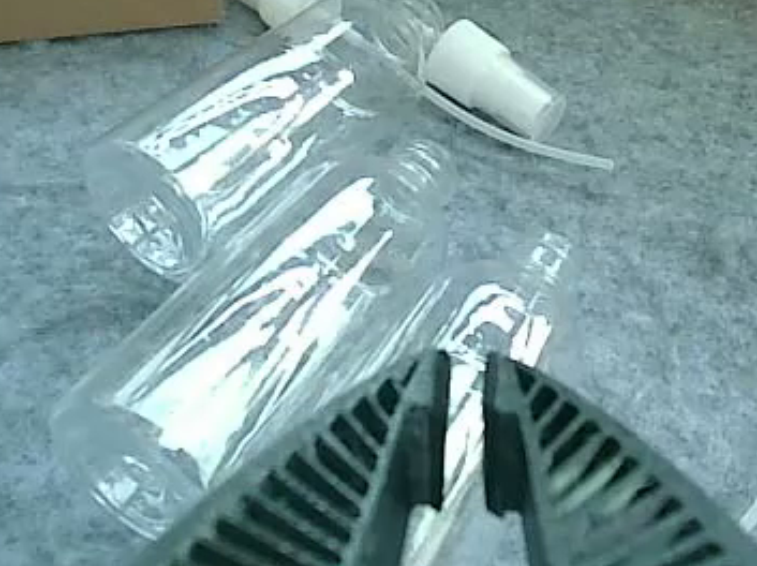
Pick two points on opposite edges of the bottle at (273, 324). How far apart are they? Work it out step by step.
Physical span ≈ 10.9 cm
Opposite edges: (91, 490), (449, 167)
Span in pixels = √((449 − 91)² + (490 − 167)²) = 482 px
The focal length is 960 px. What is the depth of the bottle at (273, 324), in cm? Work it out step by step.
Depth = focal length × physical span / span in pixels = 960 × 10.9 / 482 = 21.7 cm
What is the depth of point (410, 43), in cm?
28.0
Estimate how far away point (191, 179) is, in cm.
22.3
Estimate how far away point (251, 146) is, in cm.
23.7
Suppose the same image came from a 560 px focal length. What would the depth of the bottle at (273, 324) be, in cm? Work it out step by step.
Depth = focal length × physical span / span in pixels = 560 × 10.9 / 482 = 12.7 cm
